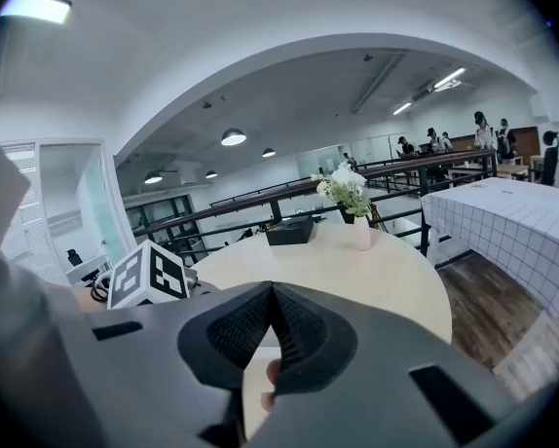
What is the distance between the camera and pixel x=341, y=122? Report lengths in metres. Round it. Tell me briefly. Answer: The range from the camera to pixel x=341, y=122 is 4.51 m.
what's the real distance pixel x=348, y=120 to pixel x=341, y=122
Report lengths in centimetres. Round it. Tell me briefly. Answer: Pixel x=348, y=120 and pixel x=341, y=122 sit about 28 cm from each other.
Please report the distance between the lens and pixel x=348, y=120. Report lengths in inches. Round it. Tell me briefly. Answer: From the lens, pixel x=348, y=120 is about 175 in away.
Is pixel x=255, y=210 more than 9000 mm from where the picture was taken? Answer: no
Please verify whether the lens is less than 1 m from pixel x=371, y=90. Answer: no
